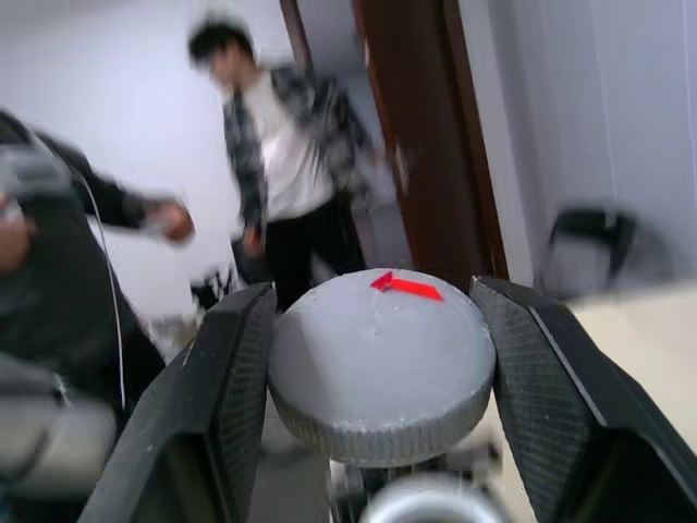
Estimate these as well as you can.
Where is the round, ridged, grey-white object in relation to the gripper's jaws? The round object is between the two dark jaws of the gripper.
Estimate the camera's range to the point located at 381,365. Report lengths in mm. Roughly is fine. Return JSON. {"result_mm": 85}
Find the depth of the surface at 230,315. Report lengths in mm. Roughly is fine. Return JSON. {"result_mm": 77}
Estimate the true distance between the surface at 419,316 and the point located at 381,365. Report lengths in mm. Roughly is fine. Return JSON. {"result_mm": 16}
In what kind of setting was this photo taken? The photo was taken indoors, in a room with pale walls.
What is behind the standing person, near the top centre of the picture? It is a brown door.
